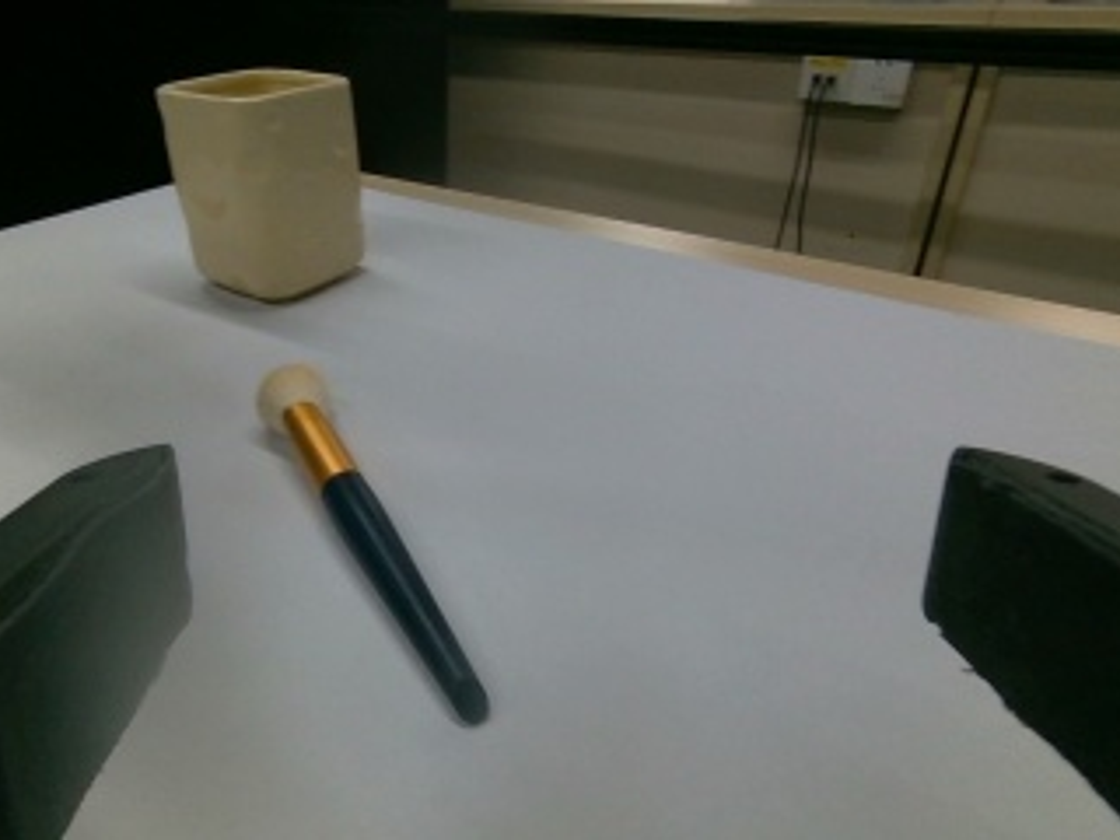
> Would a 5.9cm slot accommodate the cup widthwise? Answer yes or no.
No.
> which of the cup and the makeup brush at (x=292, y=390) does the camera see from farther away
cup
